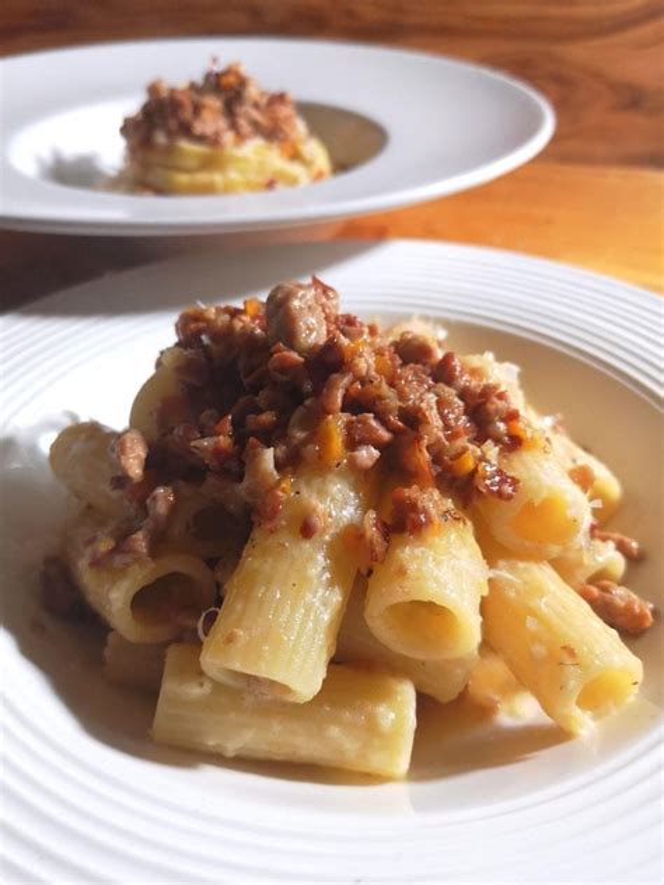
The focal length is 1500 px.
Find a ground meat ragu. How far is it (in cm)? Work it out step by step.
Position in the image: (289, 408)
Endpoints: (121, 437), (503, 391)
Apparent span = √((503 − 121)² + (437 − 391)²) = 385 px
True span ≈ 7.8 cm
Distance from the camera = focal length × true span / apparent span = 1500 × 7.8 / 385 = 30.4 cm
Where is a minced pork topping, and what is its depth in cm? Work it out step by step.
Position in the image: (213, 112)
Endpoints: (125, 119), (294, 108)
Apparent span = √((294 − 125)² + (119 − 108)²) = 169 px
True span ≈ 5.8 cm
Distance from the camera = focal length × true span / apparent span = 1500 × 5.8 / 169 = 51.5 cm
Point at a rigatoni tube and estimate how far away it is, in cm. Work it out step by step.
Position in the image: (290, 728)
Endpoints: (158, 706), (413, 731)
Apparent span = √((413 − 158)² + (731 − 706)²) = 256 px
True span ≈ 4.9 cm
Distance from the camera = focal length × true span / apparent span = 1500 × 4.9 / 256 = 28.7 cm
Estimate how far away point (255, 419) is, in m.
0.30
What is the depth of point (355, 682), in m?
0.29
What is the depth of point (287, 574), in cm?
28.2
